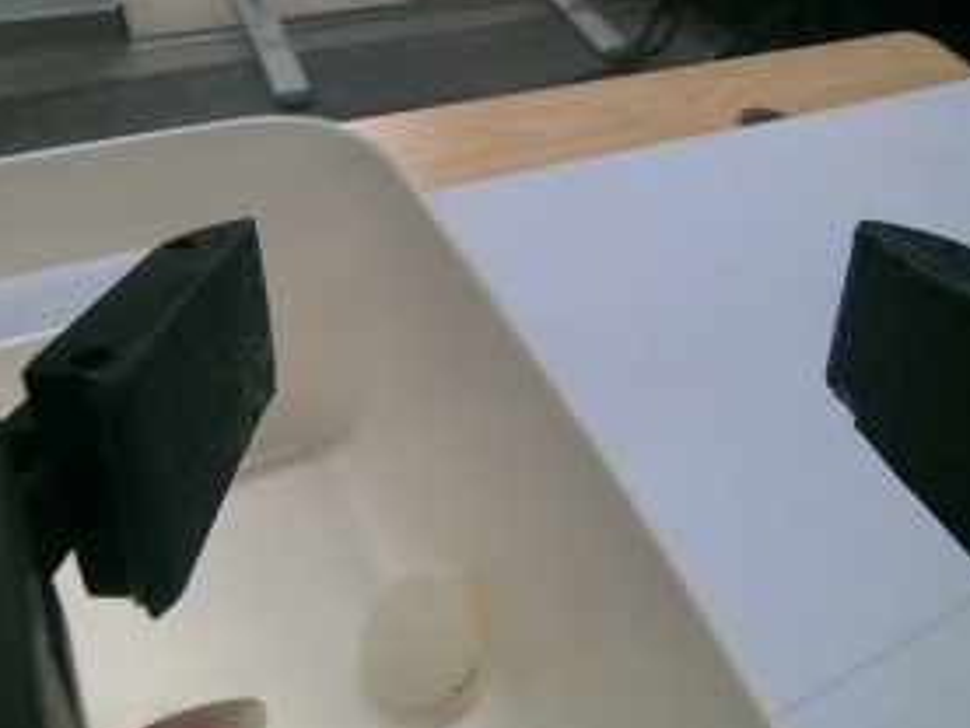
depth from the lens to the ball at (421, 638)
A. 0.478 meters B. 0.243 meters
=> B. 0.243 meters
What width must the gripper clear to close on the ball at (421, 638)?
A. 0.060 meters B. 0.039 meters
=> B. 0.039 meters
